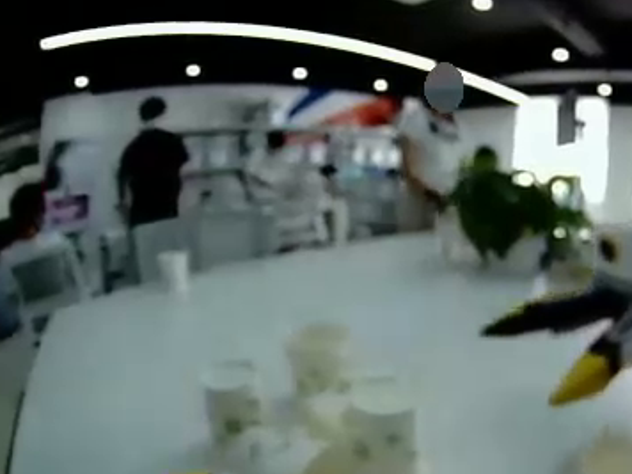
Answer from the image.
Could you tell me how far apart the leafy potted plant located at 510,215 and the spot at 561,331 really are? Roughly 53.3 centimeters.
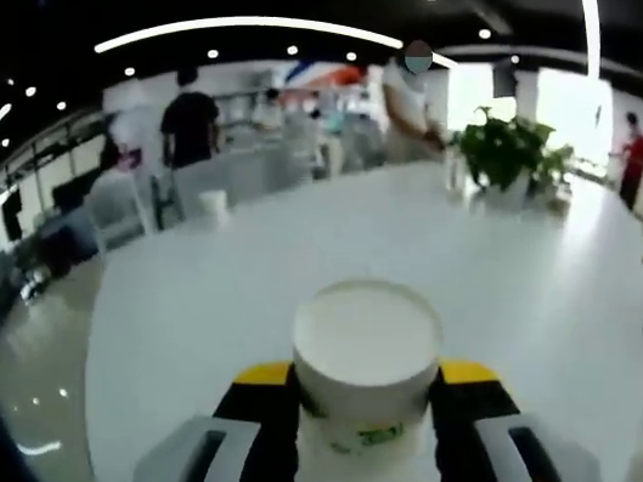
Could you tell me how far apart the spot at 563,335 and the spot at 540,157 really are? Roughly 56.2 centimeters.
